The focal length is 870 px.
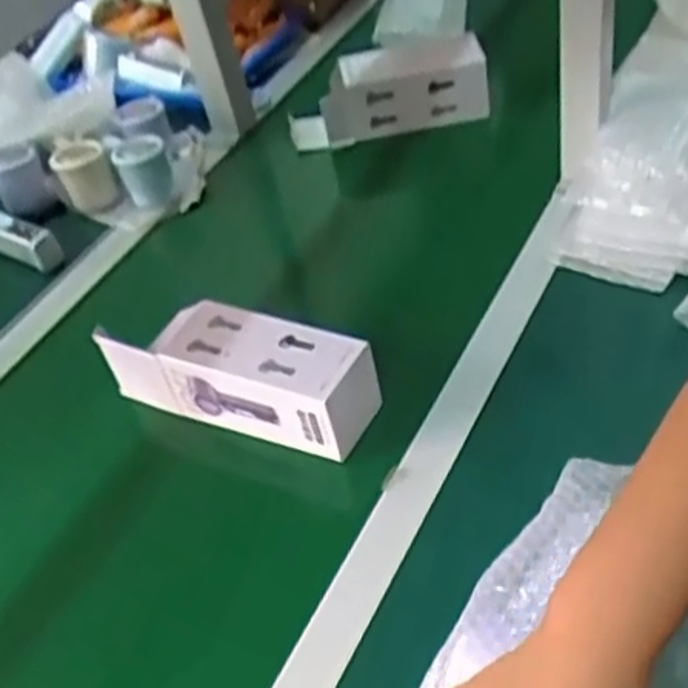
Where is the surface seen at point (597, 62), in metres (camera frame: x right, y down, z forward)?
(0.236, -0.258, 0.817)

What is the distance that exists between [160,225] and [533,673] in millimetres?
804

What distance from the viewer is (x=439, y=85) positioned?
3.441 feet

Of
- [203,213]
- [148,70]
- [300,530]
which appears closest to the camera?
[300,530]

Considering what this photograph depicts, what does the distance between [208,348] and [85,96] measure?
0.542 m

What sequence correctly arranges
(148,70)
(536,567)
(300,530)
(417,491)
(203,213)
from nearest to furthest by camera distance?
(536,567) < (417,491) < (300,530) < (203,213) < (148,70)

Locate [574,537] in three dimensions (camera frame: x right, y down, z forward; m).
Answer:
(0.146, 0.122, 0.528)

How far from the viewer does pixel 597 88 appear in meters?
0.838

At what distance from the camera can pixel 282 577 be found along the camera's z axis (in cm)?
75.2

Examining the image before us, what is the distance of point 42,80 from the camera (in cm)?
125.7

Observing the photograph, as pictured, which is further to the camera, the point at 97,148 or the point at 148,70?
the point at 148,70

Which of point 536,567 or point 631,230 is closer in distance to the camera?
point 536,567

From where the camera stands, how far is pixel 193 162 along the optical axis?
1.085 metres

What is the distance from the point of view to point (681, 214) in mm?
790

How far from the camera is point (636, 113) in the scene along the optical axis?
87.1 cm

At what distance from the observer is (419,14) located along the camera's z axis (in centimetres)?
122.1

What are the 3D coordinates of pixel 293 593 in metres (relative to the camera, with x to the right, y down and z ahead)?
(-0.044, 0.217, 0.749)

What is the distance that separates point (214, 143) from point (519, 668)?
89.9 cm

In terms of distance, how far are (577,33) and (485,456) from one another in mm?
383

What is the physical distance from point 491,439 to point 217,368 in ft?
0.773

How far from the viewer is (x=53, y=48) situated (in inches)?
49.87

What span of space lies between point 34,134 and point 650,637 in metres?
0.997

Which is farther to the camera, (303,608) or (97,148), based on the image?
(97,148)
